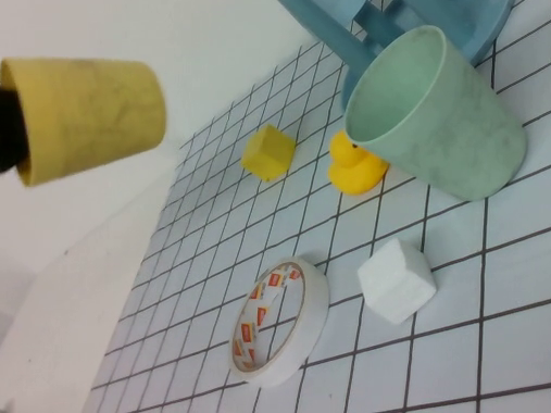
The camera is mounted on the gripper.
Going to the rubber duck after the small yellow cube @ column 268, row 151, would the gripper head left or right?
Answer:
Right
After releasing the rubber duck, which way in the camera image should the wrist move to get to the small yellow cube @ column 268, row 151, right or left?
Answer:
Left
Once the picture is rotated 180 degrees, which would have the larger top-origin y pixel value, the small yellow cube @ column 268, row 151 or the tape roll?
Answer:
The small yellow cube
